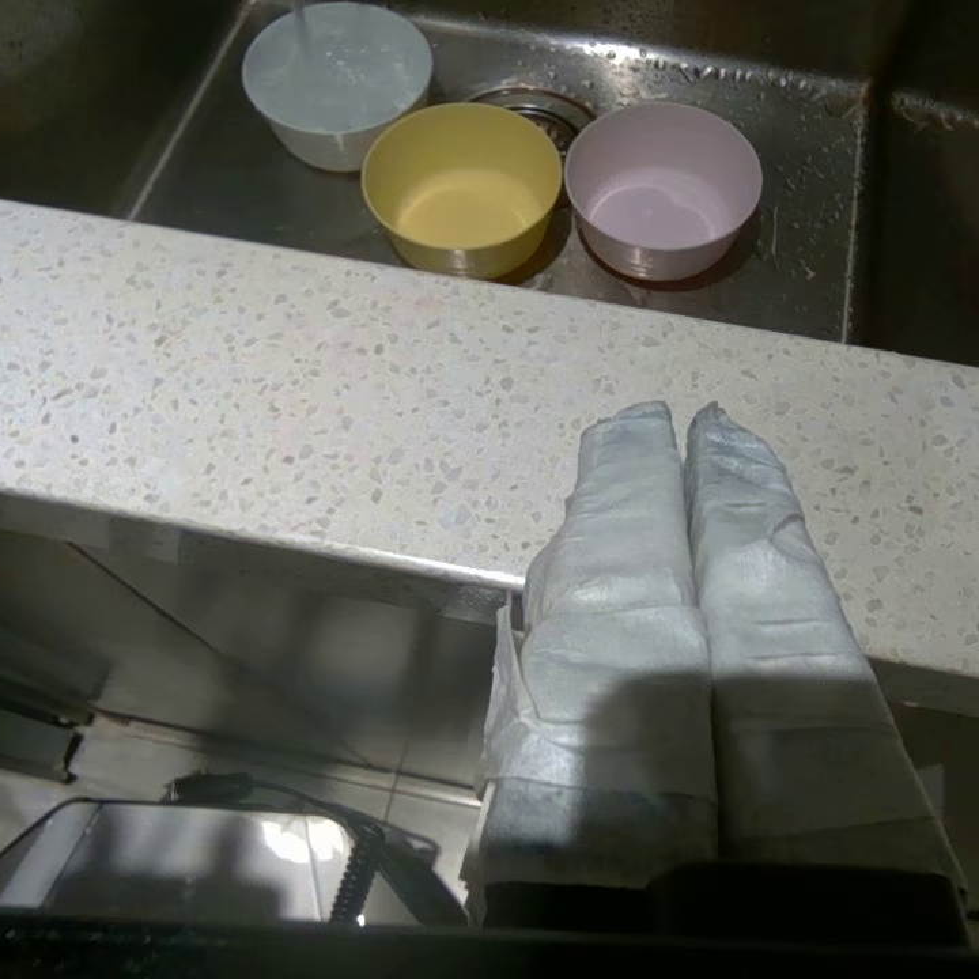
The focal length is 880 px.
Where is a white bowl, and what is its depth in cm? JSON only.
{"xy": [336, 63], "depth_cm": 53.4}
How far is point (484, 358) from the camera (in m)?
0.234
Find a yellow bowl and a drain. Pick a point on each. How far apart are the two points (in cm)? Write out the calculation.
Yellow bowl: at (462, 167), depth ≈ 51.8 cm
Drain: at (571, 117), depth ≈ 55.5 cm
Difference in the image plane ≈ 7.8 cm
Depth difference = 55.5 - 51.8 = 3.7 cm
Straight-line distance = √(difference in the image plane² + depth difference²) = √(7.8² + 3.7²) = 8.6 cm
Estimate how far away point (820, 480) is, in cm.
22.5
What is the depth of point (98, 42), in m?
0.469
